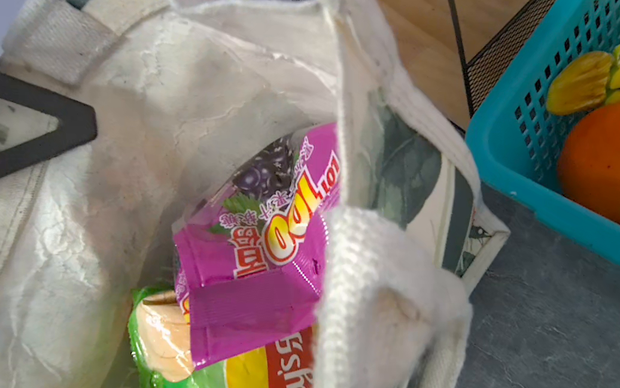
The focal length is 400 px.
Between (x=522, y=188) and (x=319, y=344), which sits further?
(x=522, y=188)

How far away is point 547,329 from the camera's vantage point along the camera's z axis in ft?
0.92

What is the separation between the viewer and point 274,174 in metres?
0.22

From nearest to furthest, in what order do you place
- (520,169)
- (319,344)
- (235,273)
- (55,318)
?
(319,344) → (235,273) → (55,318) → (520,169)

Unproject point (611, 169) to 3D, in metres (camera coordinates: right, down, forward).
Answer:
(0.185, -0.013, 0.246)

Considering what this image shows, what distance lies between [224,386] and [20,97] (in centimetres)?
15.4

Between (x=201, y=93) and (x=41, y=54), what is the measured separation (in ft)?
0.24

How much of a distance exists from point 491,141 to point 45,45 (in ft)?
0.81

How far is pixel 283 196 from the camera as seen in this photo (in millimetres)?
207

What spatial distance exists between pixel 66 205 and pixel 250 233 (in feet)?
0.32

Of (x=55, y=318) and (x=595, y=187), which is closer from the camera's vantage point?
(x=55, y=318)

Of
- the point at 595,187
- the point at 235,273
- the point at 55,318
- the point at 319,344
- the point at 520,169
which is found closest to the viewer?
the point at 319,344

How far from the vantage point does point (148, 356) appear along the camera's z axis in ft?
0.65

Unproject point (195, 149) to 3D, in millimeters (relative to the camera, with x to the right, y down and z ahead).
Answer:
(-67, -23, 240)

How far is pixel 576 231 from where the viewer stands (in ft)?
0.69

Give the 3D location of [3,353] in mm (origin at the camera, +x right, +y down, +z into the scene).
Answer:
(-156, 77, 202)

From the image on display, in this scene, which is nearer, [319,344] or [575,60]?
[319,344]

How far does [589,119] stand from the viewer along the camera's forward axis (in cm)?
26.6

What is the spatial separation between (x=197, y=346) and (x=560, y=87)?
0.868 ft

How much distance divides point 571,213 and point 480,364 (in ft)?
0.45

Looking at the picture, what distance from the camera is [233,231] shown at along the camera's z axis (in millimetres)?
207

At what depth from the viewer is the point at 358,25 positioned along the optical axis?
0.310 ft

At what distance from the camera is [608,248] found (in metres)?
0.20
